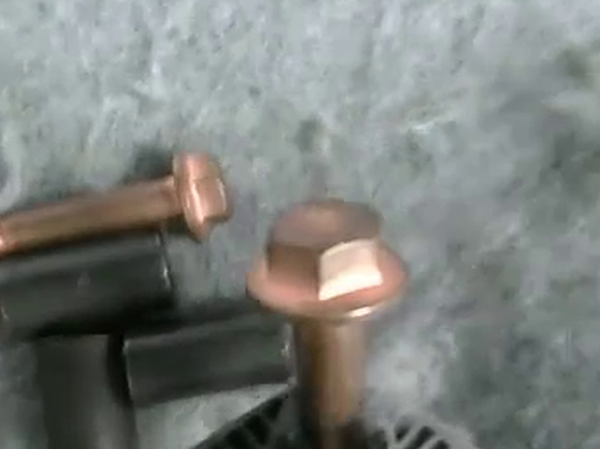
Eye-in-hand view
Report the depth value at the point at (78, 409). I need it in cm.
That's 16.3 centimetres.
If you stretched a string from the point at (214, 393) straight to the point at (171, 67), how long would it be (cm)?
That's roughly 7.4 centimetres.
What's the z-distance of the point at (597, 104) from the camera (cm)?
Close to 19.3 centimetres.
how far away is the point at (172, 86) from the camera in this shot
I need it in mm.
Depth: 185 millimetres.
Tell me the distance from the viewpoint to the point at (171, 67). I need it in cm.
It's 18.5 centimetres away.
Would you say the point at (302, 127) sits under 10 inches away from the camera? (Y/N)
Y
